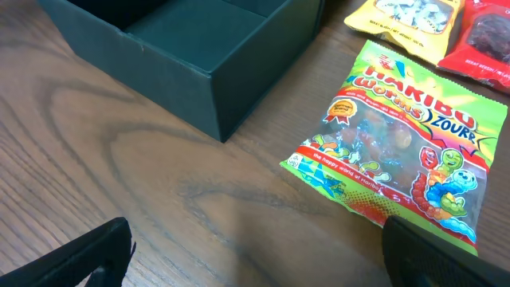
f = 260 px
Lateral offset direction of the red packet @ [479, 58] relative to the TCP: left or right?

right

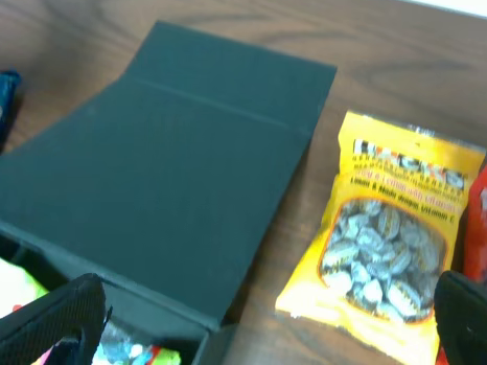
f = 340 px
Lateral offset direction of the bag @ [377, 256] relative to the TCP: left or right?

right

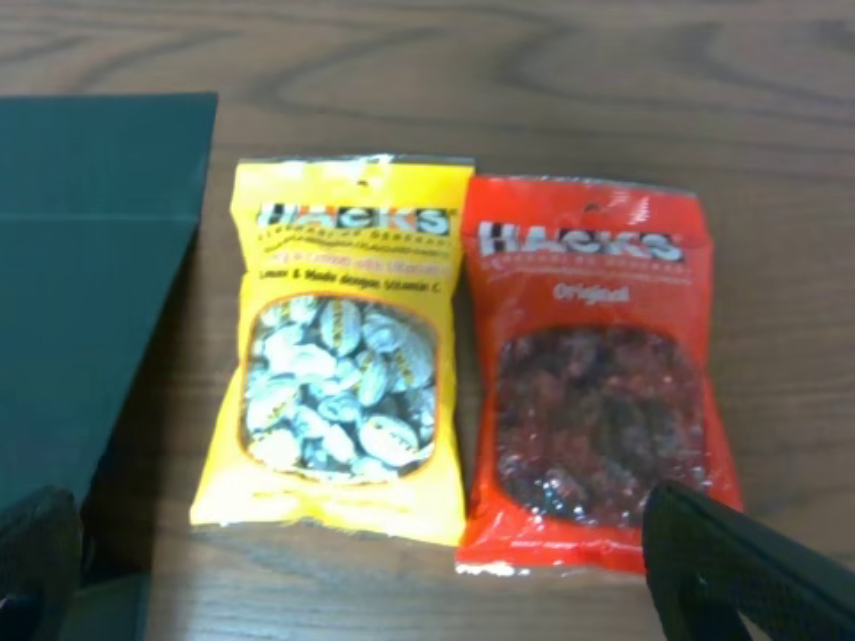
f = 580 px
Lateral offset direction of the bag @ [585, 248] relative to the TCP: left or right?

right

